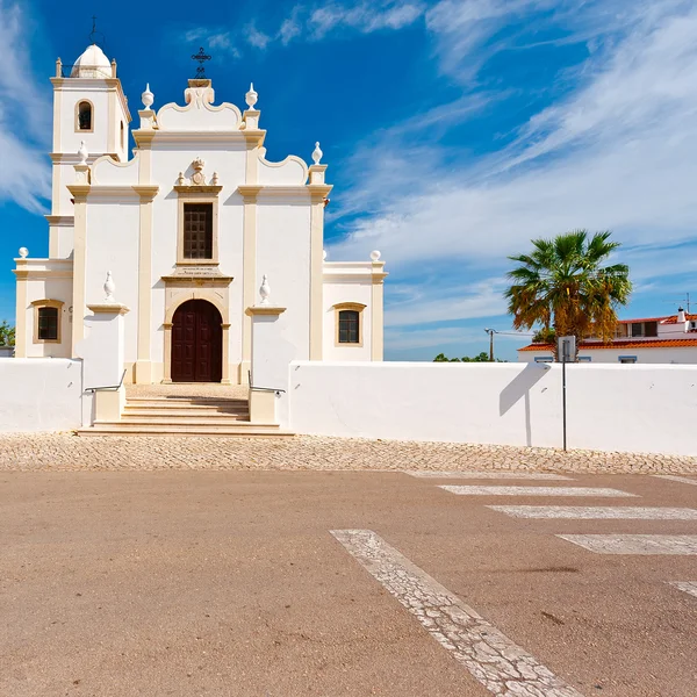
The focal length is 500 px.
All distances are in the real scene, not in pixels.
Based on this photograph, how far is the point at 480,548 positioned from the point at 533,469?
4.55 m

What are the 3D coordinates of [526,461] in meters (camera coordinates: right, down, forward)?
(3.20, 2.03, 9.05)

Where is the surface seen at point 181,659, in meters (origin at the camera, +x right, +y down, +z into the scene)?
(-0.86, 1.60, 2.59)

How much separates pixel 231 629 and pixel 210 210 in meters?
17.5

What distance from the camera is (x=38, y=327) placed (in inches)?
734

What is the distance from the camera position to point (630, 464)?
922 centimetres

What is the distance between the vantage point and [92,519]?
4969 mm

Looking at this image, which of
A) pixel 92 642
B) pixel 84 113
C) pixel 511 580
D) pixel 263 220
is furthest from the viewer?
pixel 84 113

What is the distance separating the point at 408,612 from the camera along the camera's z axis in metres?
3.13

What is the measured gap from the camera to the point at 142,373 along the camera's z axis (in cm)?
1764

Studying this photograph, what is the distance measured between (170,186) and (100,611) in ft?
58.3

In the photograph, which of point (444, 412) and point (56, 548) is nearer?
point (56, 548)

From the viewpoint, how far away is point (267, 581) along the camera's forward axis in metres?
3.55

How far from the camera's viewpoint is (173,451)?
353 inches

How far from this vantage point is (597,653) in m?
2.71

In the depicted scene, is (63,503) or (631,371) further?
(631,371)

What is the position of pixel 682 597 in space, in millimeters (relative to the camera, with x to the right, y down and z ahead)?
(2281, 1702, 3443)

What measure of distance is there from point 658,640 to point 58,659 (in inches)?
128

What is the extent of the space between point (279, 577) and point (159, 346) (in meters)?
15.7

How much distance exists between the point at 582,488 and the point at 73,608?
247 inches

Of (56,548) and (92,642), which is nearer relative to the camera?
(92,642)

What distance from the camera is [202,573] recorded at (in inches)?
145

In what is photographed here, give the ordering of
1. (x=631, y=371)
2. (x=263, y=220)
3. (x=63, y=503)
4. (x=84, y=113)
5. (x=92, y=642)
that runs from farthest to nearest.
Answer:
(x=84, y=113) → (x=263, y=220) → (x=631, y=371) → (x=63, y=503) → (x=92, y=642)
